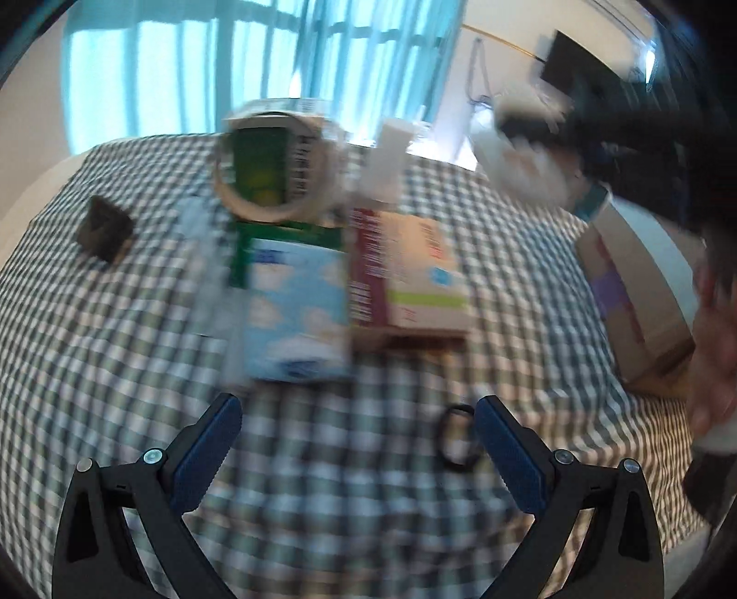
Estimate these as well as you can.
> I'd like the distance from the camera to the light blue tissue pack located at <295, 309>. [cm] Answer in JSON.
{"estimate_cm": 12.8}
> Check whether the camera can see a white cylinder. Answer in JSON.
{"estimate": true}
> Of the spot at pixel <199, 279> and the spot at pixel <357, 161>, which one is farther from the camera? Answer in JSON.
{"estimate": "spot at pixel <357, 161>"}
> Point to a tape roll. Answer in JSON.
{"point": [271, 166]}
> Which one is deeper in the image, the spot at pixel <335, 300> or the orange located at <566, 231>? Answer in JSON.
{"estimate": null}
